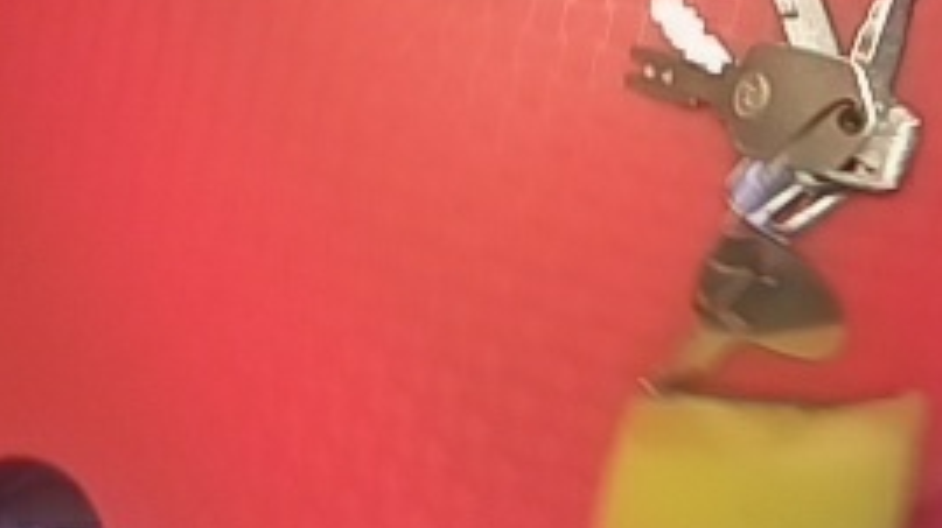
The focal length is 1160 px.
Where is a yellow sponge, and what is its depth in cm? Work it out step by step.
Position in the image: (775, 505)
Edge pixels: (613, 460), (904, 524)
Apparent size = sqrt((904 - 613)^2 + (524 - 460)^2) = 298 px
True size: about 5.5 cm
Distance from the camera = focal length * true size / apparent size = 1160 * 5.5 / 298 = 21.4 cm
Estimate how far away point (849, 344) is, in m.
0.225
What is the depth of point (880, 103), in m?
0.222
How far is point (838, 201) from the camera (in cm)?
22.5
